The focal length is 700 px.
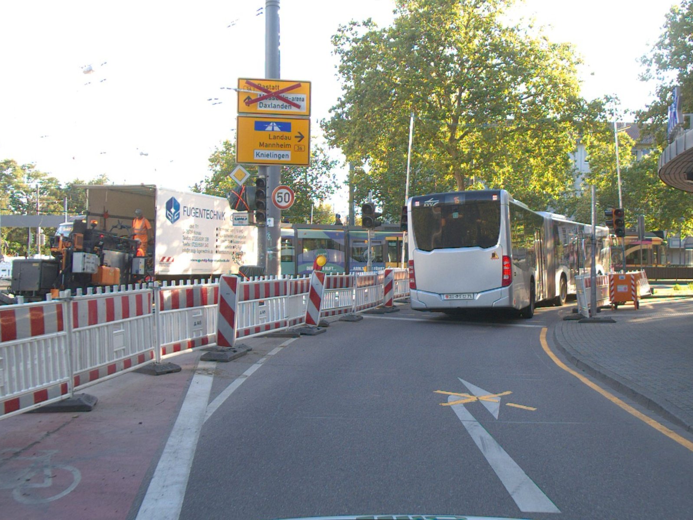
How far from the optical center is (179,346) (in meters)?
9.56

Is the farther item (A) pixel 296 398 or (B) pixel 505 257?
(B) pixel 505 257

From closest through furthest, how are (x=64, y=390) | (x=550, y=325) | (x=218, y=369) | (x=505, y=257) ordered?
(x=64, y=390)
(x=218, y=369)
(x=505, y=257)
(x=550, y=325)

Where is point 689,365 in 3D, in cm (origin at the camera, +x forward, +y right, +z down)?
(950, 475, 139)

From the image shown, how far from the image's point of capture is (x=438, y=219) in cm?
1627

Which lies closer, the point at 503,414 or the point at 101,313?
the point at 503,414

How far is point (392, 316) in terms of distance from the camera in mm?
18561

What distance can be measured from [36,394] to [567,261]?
836 inches

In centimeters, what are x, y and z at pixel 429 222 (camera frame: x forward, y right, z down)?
(1634, 193, -84)

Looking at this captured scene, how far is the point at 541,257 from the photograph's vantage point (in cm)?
2102

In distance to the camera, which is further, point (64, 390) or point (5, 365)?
point (64, 390)

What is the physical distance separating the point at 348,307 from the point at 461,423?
1048 centimetres

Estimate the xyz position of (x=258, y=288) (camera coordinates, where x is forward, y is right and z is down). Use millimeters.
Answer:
(12017, -1494, 464)

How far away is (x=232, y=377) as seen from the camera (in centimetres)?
875

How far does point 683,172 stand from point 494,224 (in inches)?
162

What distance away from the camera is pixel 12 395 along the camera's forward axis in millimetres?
6029

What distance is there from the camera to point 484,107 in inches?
1131

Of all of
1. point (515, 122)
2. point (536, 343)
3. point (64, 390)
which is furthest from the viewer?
point (515, 122)

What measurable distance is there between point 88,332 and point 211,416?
165cm

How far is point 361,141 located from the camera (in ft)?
96.0

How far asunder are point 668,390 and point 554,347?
4.84 metres

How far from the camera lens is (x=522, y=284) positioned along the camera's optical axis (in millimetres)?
15571

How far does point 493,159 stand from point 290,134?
62.8 feet
